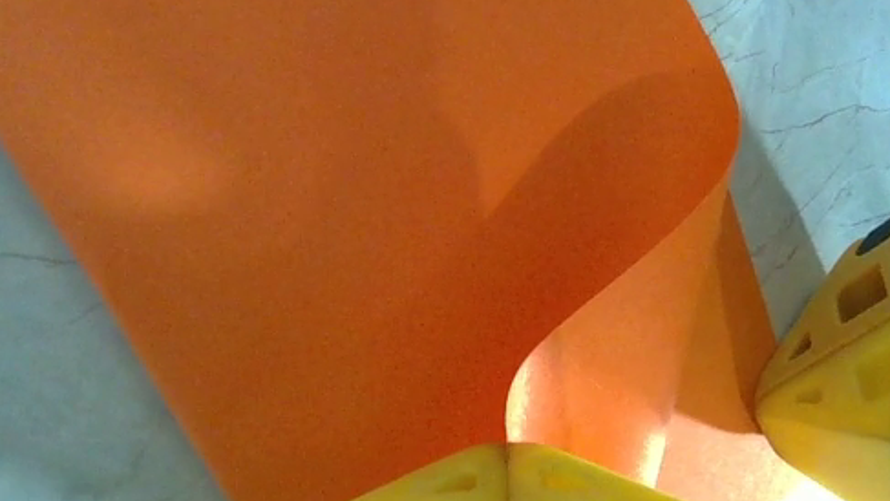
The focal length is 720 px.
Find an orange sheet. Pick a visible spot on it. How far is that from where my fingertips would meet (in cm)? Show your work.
Where the fingertips would meet: pixel (507, 484), depth ~ 9.3 cm
Orange sheet: pixel (339, 55), depth ~ 9.4 cm
Forward = object depth - fingertip depth = 9.4 - 9.3 = 0.1 cm
Right of the fingertips ~ -2.2 cm
Down from the fingertips ~ -5.6 cm
Distance = sqrt(forward**2 + right**2 + down**2) = sqrt(0.1**2 + (-2.2)**2 + (-5.6)**2) = 6.0 cm
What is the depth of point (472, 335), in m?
0.106
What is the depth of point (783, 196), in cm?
13.7
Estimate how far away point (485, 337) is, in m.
0.107
